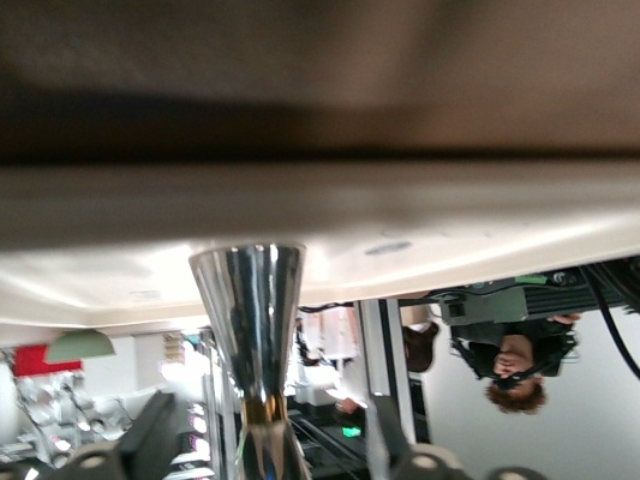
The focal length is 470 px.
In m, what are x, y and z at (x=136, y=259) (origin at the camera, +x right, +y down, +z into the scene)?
(-0.037, 0.004, 0.092)

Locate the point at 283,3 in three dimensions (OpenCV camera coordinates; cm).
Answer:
(-0.4, -2.5, 4.9)

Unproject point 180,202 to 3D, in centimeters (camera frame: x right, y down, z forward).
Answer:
(-2.0, -0.5, 6.6)

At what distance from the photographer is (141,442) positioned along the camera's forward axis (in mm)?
123

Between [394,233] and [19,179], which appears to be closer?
[19,179]

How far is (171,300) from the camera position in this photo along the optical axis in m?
0.296

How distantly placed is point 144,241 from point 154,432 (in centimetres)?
9.0

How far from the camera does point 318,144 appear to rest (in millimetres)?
78

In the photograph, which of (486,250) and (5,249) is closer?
(5,249)

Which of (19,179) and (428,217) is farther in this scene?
(428,217)

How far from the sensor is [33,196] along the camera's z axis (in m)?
0.060

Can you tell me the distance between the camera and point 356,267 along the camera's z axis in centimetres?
24.0

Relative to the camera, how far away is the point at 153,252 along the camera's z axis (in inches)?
2.88

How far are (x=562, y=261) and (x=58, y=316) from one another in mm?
250

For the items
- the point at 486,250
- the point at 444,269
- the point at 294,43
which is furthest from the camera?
the point at 444,269

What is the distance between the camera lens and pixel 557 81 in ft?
0.249

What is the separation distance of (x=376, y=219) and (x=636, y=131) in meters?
0.066

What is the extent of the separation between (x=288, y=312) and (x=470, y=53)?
3.90 inches

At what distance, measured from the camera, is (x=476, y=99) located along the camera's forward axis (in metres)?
0.077

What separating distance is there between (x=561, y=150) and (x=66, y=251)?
103mm

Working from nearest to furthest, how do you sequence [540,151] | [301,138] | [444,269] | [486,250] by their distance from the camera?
[301,138] → [540,151] → [486,250] → [444,269]

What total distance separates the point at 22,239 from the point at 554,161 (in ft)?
0.353

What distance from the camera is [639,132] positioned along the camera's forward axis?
0.342 feet
